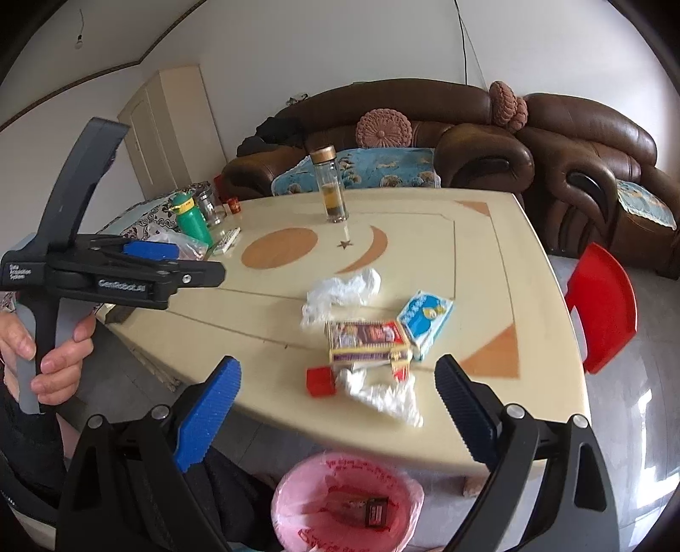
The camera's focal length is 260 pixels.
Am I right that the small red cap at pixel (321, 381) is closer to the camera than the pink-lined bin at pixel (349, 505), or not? yes
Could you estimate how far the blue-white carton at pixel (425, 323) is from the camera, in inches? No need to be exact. 13 inches
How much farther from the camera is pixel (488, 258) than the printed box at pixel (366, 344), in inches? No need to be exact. 7 inches
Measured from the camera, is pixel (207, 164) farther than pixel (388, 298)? yes
